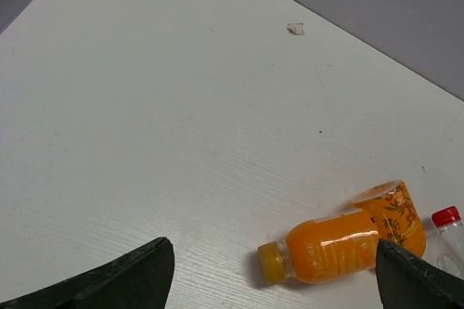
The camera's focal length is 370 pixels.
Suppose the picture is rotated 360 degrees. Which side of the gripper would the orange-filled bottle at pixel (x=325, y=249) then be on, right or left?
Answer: right
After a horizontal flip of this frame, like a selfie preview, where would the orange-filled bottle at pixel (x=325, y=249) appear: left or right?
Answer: left
